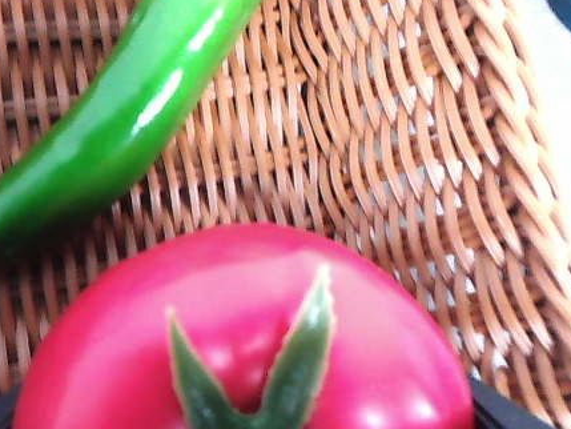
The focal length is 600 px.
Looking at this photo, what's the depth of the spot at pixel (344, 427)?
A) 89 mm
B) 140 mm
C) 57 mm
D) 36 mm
A) 89 mm
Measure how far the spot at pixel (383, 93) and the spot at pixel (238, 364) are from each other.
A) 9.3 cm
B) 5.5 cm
A) 9.3 cm
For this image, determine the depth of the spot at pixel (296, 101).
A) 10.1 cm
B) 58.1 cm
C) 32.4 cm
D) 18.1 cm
D) 18.1 cm
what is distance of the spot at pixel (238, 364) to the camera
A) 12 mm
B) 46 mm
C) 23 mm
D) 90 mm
D) 90 mm
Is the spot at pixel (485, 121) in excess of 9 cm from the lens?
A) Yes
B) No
A) Yes
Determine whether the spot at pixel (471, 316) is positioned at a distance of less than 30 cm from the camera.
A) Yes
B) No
A) Yes
